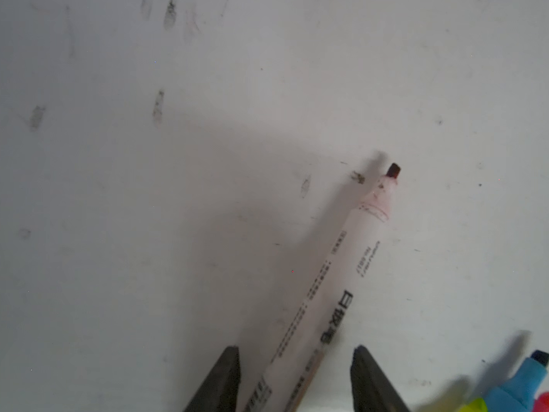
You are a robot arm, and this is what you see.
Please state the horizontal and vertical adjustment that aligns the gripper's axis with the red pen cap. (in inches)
right by 4.3; down by 1.4
